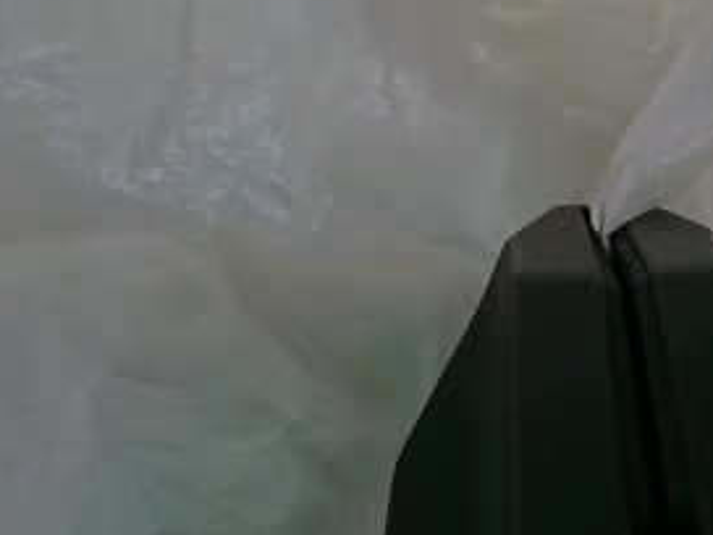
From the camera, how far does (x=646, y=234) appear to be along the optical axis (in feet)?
0.273

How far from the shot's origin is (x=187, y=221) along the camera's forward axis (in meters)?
0.117

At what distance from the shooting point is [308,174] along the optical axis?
115 mm

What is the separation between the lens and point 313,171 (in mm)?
115

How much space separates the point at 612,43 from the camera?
0.379 feet

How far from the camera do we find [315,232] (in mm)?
114

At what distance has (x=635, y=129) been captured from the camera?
0.091m

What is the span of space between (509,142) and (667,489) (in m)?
0.057

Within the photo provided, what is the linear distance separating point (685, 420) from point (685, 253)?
0.061 ft

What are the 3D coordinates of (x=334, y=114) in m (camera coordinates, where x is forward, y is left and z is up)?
(0.116, 0.003, 0.017)

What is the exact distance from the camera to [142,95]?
119mm

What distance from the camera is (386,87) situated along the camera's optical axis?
0.382 feet

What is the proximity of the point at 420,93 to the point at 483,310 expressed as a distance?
4.5cm

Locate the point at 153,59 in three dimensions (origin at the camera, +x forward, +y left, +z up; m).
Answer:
(0.121, 0.023, 0.024)

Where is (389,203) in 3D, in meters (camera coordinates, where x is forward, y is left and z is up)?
(0.113, -0.004, 0.007)

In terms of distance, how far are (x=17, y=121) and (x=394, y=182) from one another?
1.68 inches

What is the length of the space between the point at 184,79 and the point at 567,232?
0.177 feet
